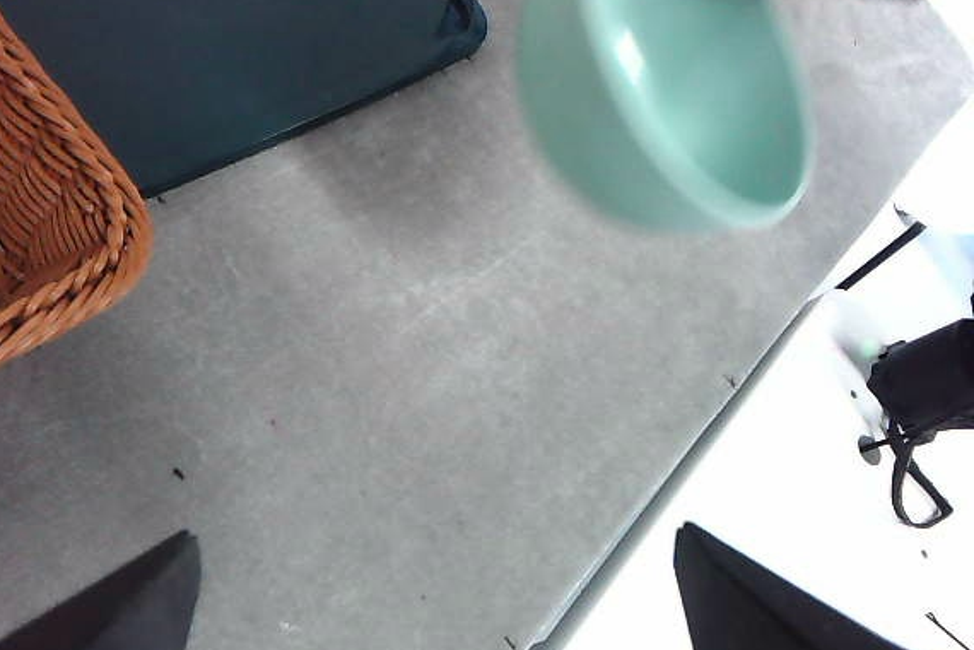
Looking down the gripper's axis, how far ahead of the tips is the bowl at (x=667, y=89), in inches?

Close to 9.5 in.

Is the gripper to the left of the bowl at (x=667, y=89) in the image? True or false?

True

